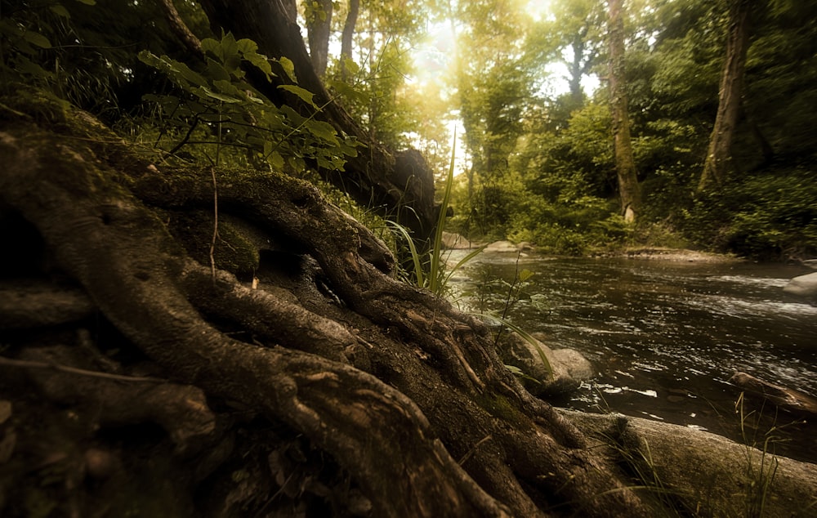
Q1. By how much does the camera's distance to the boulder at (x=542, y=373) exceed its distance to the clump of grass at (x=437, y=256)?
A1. That's about 5.8 inches.

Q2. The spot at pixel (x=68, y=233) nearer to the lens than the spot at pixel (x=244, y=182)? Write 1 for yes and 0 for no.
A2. 1

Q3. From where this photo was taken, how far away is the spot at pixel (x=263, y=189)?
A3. Around 22.3 inches.

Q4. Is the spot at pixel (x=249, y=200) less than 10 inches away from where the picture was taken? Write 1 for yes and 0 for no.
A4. 0

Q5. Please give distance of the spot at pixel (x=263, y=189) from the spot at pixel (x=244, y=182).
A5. That's roughly 1.2 inches.

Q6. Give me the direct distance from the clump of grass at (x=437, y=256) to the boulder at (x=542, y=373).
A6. The distance is about 19.5 inches.

